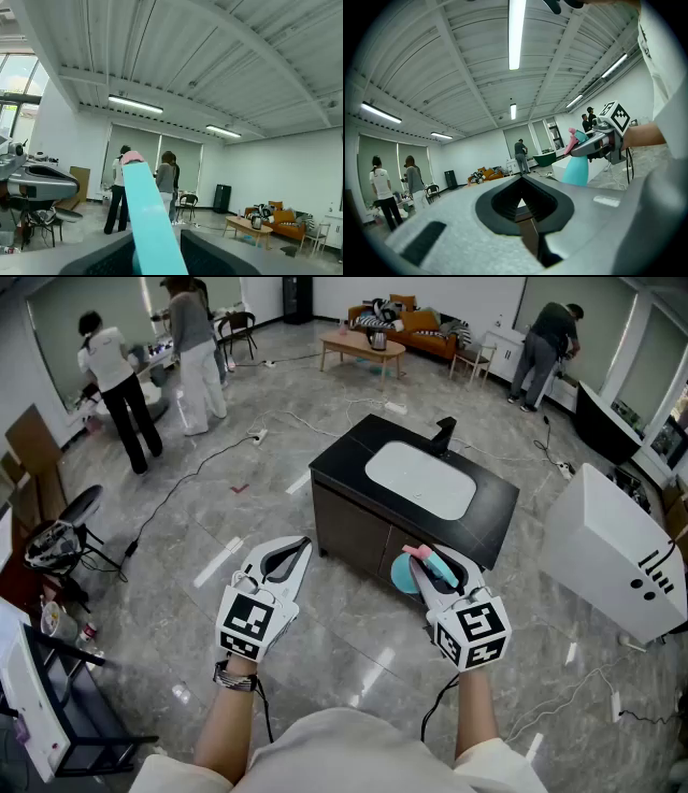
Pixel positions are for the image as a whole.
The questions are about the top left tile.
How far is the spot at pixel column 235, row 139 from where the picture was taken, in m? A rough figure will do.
5.38

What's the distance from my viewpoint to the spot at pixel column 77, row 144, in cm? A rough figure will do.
398

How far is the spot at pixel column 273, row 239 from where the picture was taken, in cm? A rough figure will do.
240

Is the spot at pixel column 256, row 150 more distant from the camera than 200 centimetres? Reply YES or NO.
YES

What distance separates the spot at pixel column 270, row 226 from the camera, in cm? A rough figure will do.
272

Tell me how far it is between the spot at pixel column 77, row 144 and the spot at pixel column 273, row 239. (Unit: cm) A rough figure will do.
585

